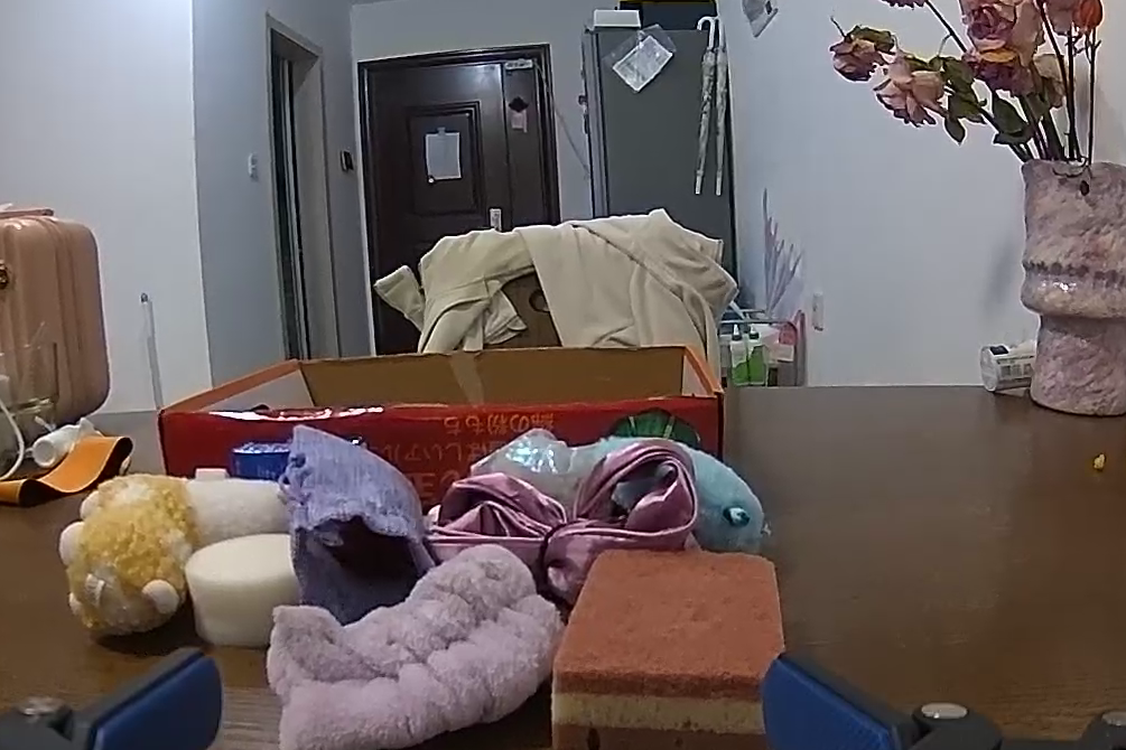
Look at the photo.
<question>Which way, right or left, should the view swing so the shot moves off the yellow plush toy and onto the layered pink sponge at pixel (673, 650)?
A) right
B) left</question>
<answer>A</answer>
<question>From the camera's view, does putting your hand on the left side of the blue plush and pushing move the blue plush toward the purple knit pouch?
A) no
B) yes</question>
<answer>A</answer>
<question>With left and right reversed by mistake, which of the white round sponge at pixel (242, 589) or the layered pink sponge at pixel (673, 650) would be picked as 'the one on the left'?
A) the layered pink sponge
B) the white round sponge</question>
<answer>A</answer>
<question>If I put my fingers on the left side of the purple knit pouch, from the camera's view, are they between the purple knit pouch and the blue plush?
A) no
B) yes</question>
<answer>A</answer>
<question>If the items were listed from top to bottom as they appear in the image, would the layered pink sponge at pixel (673, 650) come before the purple knit pouch?
A) yes
B) no</question>
<answer>B</answer>
